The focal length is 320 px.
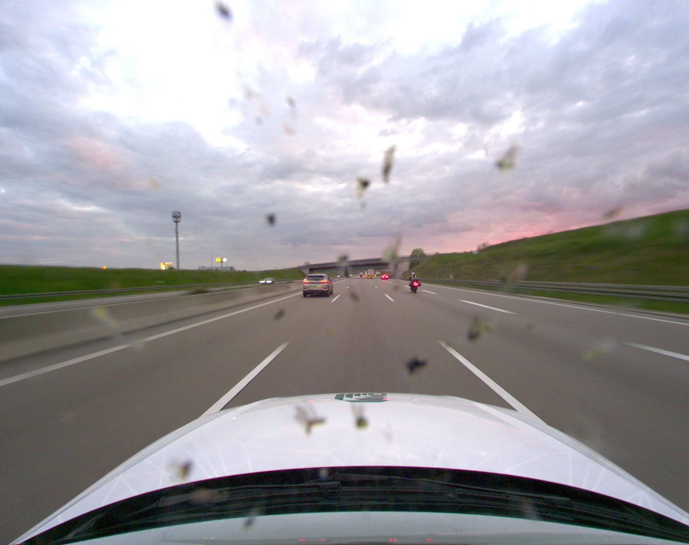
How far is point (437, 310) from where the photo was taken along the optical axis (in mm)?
13385

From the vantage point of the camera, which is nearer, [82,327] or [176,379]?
[176,379]

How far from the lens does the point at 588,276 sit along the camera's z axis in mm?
20365

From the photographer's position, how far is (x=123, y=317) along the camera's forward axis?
30.2ft

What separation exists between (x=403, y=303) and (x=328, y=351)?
11.1m

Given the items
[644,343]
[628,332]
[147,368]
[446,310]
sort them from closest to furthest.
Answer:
[147,368] → [644,343] → [628,332] → [446,310]

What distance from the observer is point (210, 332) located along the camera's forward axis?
9.38m

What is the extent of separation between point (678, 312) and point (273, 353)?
13515 millimetres

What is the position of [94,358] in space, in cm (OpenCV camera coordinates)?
(-497, 168, 659)

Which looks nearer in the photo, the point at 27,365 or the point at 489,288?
the point at 27,365

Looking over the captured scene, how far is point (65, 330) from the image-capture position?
24.4 feet

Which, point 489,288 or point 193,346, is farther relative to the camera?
point 489,288

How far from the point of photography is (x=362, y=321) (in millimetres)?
10843

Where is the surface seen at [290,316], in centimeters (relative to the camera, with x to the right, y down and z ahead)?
(-208, 171, 1255)

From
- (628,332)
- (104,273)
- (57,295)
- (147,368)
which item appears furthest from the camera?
(104,273)

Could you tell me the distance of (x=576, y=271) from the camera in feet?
72.2

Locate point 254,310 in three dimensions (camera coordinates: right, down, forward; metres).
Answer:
(-4.21, 1.76, 15.21)

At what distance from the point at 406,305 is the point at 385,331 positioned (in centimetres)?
707

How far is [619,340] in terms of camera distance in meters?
6.98

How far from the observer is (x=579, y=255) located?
2448cm

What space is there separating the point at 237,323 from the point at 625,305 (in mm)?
16033

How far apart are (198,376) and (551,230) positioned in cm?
6451

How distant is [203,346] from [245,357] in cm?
175
